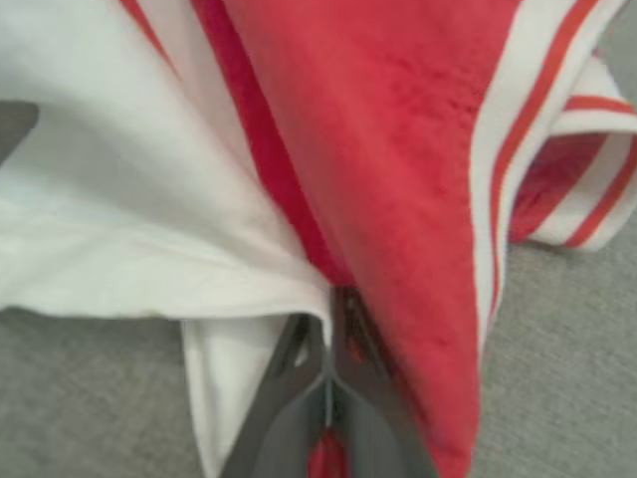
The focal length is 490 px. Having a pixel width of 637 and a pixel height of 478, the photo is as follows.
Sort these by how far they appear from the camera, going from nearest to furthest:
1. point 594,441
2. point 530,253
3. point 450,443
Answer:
point 450,443, point 594,441, point 530,253

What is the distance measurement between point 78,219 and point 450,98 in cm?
7.7

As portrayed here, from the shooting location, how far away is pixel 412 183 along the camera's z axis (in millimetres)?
83

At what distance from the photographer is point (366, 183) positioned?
0.082m

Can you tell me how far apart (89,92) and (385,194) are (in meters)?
0.054

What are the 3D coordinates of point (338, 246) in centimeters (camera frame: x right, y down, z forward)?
(0.4, 0.1, 9.0)

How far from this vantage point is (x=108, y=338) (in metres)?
0.100

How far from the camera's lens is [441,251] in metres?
0.081

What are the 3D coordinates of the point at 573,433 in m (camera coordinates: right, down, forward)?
(0.056, 0.043, 0.106)

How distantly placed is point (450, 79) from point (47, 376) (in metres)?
0.095

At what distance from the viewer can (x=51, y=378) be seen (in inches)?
3.71

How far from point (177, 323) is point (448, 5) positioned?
81 millimetres

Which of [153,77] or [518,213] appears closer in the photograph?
[153,77]

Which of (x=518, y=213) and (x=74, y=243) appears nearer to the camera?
(x=74, y=243)

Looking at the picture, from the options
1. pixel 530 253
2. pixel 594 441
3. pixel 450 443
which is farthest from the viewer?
pixel 530 253

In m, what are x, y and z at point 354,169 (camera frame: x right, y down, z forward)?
(0.006, -0.011, 0.082)

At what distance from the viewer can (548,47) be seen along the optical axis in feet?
0.314

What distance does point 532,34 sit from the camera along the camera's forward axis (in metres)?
0.095

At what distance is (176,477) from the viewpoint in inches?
3.54

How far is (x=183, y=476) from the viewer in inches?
3.55

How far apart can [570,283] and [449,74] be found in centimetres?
6.8

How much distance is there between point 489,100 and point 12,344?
0.340 ft
